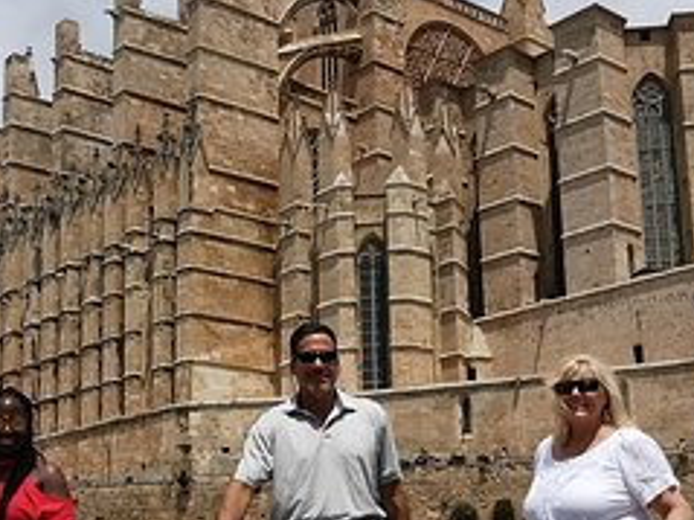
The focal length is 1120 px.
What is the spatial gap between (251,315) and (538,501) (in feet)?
112

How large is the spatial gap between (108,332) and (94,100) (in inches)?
563

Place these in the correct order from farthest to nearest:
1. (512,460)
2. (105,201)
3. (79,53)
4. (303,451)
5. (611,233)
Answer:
(79,53), (105,201), (611,233), (512,460), (303,451)

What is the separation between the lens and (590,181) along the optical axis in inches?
1370

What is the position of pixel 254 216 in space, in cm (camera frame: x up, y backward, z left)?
(149, -3899, 328)

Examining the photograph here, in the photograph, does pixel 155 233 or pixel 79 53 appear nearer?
pixel 155 233

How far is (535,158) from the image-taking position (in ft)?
124

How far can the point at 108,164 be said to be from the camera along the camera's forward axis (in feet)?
141

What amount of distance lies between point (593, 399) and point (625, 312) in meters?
28.7

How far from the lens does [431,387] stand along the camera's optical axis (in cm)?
3207

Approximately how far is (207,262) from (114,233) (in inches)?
217

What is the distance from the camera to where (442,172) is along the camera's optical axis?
120 ft

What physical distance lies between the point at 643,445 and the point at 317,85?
4032 centimetres

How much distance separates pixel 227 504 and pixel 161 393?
3316cm

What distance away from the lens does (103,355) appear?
40.1m

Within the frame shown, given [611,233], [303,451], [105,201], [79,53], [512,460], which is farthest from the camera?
[79,53]

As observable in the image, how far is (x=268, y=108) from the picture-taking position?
40.7 m

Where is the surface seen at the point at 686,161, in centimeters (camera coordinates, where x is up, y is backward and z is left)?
(301, -3594, -1050)

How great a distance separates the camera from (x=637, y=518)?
4167 millimetres

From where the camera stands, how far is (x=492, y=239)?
36823mm

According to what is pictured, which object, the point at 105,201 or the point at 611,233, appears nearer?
the point at 611,233

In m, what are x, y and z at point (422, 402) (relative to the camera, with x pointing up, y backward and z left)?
(-4.09, -32.02, -2.13)
